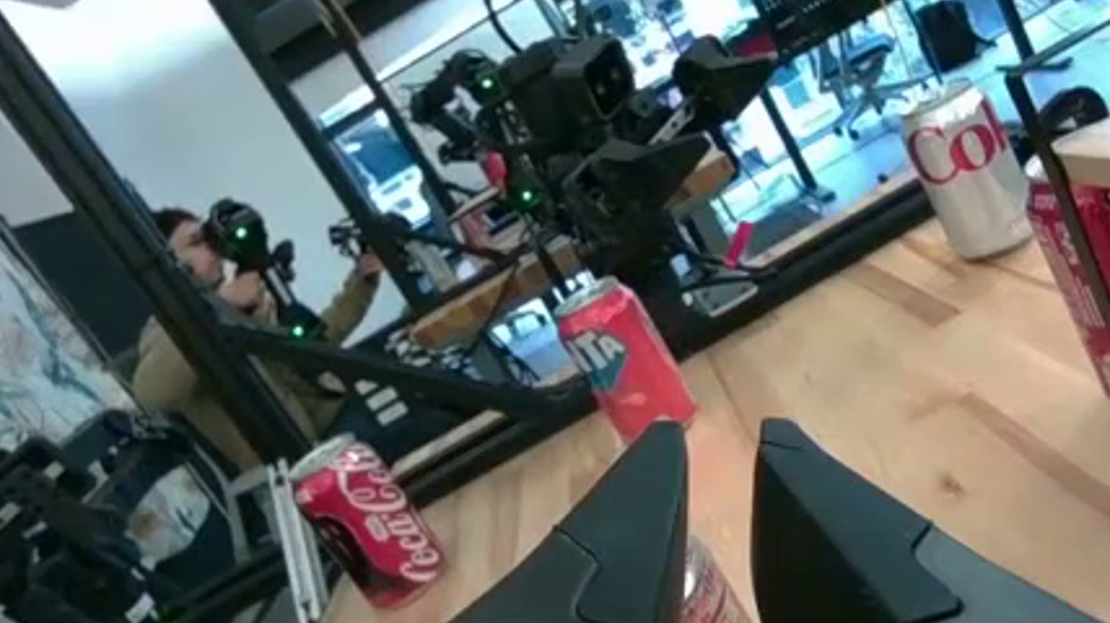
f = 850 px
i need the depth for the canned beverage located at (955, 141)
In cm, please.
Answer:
56 cm
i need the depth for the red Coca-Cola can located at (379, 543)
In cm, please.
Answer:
56 cm
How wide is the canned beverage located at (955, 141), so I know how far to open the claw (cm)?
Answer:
6 cm
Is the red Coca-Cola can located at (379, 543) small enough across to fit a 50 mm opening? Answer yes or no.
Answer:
no
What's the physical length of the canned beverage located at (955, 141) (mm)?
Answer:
110 mm
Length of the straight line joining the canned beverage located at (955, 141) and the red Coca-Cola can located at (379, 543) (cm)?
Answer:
47 cm
